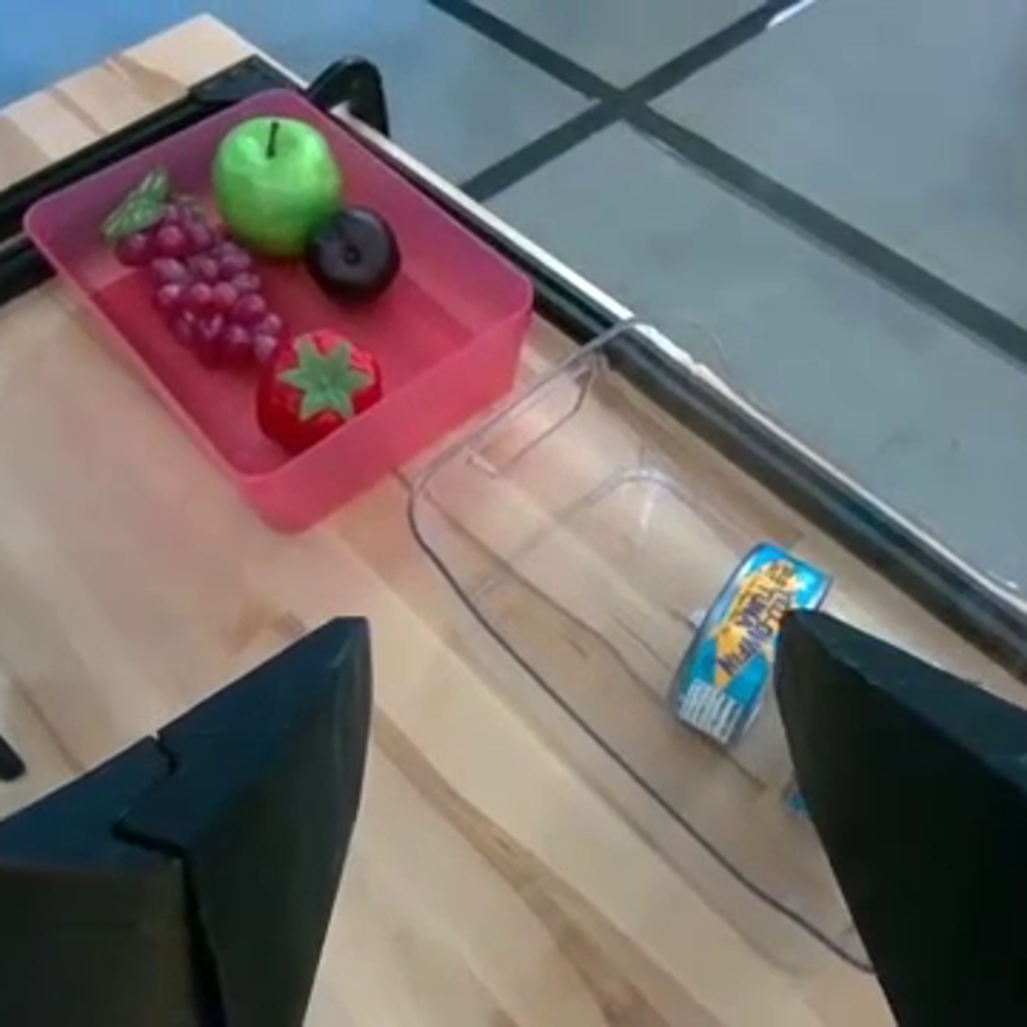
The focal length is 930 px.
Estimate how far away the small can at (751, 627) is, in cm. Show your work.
Actual size ~ 8.0 cm
Endpoints: (696, 726), (792, 555)
Size in the image = sqrt((792 - 696)**2 + (726 - 555)**2) = 196 px
Distance from the camera = focal length * actual size / size in the image = 930 * 8.0 / 196 = 38.0 cm
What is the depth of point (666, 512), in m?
0.493
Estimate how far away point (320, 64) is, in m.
2.155
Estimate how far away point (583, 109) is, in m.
2.042
